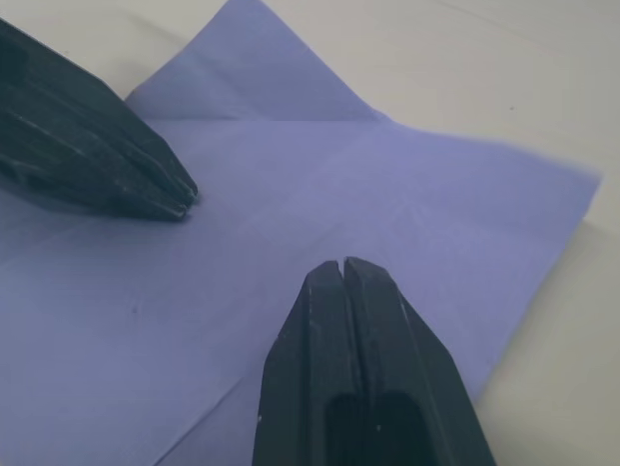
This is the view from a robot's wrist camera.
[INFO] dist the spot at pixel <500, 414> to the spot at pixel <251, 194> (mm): 86
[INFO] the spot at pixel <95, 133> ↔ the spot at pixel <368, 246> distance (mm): 77
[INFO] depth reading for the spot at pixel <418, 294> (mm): 96
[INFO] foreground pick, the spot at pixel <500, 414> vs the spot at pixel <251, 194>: spot at pixel <500, 414>
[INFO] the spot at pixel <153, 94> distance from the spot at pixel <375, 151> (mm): 83
